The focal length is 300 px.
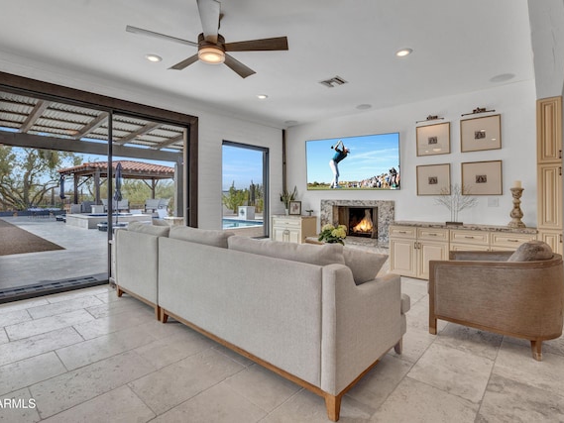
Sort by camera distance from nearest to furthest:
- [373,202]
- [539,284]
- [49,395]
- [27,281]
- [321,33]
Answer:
[49,395]
[539,284]
[321,33]
[27,281]
[373,202]

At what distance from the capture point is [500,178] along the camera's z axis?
4.29m

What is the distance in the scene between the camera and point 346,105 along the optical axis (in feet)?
17.1

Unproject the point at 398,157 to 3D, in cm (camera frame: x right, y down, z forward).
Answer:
(202, -94, 521)

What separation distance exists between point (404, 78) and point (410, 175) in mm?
1694

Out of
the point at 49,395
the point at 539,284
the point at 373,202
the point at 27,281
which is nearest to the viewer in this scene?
the point at 49,395

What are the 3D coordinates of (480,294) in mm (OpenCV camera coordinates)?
(1599, 671, 2438)

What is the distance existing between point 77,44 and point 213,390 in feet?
11.6

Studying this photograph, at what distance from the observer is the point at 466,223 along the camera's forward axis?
4528 mm

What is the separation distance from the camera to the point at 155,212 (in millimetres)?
4884

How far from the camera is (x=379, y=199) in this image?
5503mm

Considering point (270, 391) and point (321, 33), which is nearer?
point (270, 391)

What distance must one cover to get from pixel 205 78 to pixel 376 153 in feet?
10.3

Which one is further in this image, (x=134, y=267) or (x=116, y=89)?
(x=116, y=89)

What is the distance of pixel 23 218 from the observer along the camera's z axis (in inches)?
146

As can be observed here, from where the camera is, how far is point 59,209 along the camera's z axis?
402cm

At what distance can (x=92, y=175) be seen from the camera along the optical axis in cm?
416

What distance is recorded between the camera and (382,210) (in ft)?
17.8

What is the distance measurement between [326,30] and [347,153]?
310 centimetres

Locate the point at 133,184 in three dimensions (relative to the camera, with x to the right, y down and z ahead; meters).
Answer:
(-2.21, -0.40, 4.50)

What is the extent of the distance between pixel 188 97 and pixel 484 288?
4.58 metres

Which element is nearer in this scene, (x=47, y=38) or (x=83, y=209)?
(x=47, y=38)

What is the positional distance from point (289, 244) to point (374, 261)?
0.56 metres
